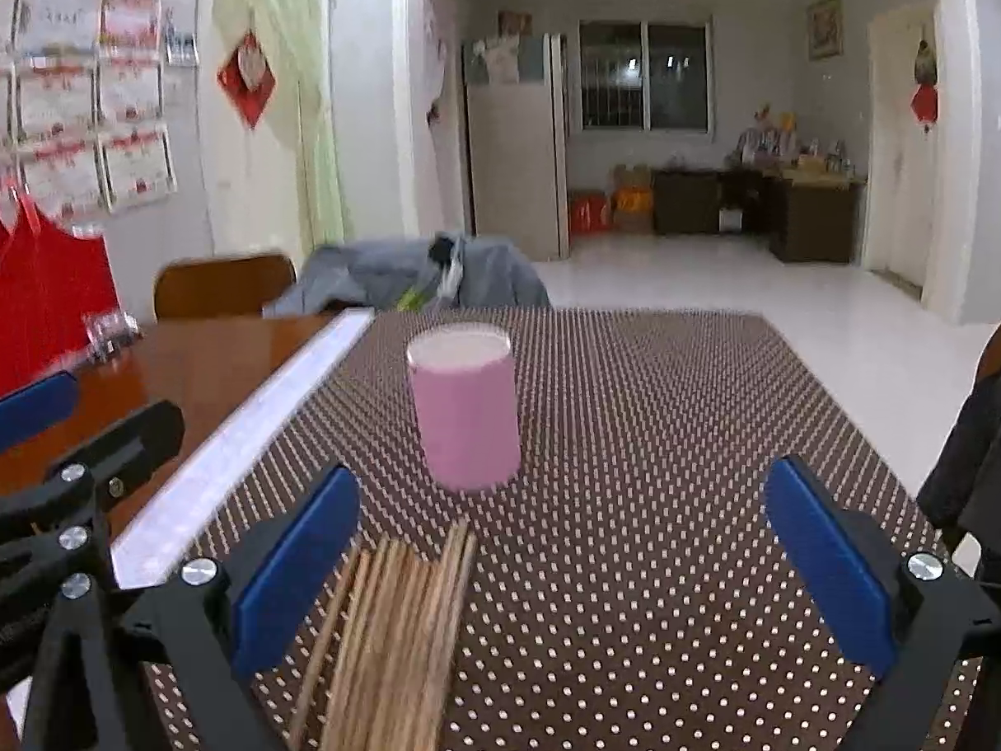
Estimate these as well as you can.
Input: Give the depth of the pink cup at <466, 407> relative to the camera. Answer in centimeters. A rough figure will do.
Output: about 36 centimeters
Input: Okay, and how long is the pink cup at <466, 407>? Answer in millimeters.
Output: about 137 millimeters
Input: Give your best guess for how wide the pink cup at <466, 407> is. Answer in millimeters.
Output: about 80 millimeters
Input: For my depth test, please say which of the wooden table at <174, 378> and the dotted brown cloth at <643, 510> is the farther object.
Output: the wooden table
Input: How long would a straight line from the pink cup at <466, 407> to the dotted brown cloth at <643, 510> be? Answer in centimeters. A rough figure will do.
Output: about 15 centimeters
